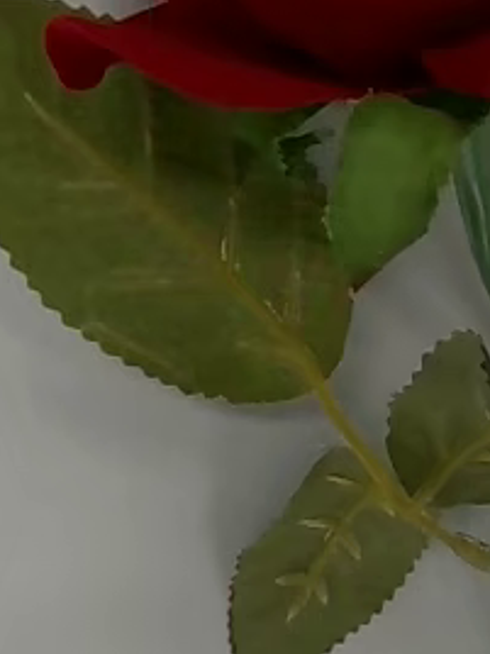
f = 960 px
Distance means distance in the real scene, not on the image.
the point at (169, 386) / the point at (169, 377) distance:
3 millimetres
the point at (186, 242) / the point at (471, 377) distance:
46 millimetres
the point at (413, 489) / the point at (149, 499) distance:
50 millimetres
